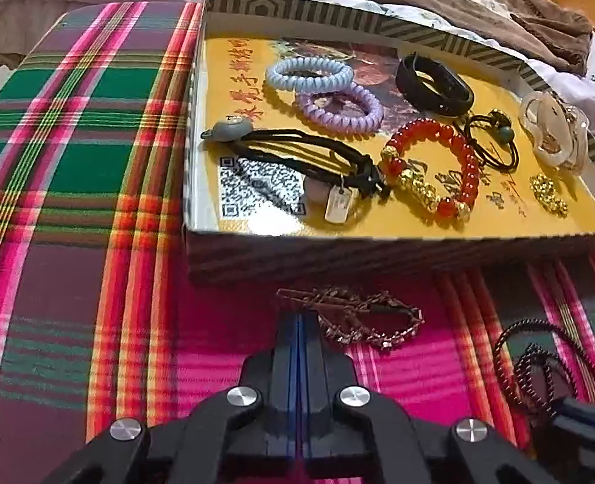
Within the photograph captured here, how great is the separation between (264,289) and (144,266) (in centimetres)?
4.7

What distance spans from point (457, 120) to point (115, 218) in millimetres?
232

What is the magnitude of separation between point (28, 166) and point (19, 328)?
0.283ft

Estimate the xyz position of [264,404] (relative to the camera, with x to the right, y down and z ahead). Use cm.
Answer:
(-0.8, 3.8, 8.2)

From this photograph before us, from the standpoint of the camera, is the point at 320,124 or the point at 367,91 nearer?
the point at 320,124

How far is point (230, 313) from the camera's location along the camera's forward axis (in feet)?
0.44

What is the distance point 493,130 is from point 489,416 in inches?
8.35

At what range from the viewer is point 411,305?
15.2 centimetres

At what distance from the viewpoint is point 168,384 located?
0.371 feet

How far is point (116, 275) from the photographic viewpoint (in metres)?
0.13

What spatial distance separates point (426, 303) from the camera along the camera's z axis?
154 mm

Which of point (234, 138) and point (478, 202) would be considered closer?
point (234, 138)

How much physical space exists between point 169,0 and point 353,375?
59.0 centimetres

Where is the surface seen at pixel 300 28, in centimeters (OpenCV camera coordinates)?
(0.2, -17.3, 26.9)

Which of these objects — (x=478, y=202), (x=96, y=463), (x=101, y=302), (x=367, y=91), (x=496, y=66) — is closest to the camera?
(x=96, y=463)

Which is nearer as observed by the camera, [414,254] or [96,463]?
[96,463]

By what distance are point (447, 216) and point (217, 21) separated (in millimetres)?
221

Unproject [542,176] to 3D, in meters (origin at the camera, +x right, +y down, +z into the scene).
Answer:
(0.180, -0.046, 0.230)

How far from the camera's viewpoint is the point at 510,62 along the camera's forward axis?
1.031ft

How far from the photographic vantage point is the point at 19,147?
153 mm

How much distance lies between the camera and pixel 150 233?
0.14m

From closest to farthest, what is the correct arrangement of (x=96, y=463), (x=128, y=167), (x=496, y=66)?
1. (x=96, y=463)
2. (x=128, y=167)
3. (x=496, y=66)

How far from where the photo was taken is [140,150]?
170mm
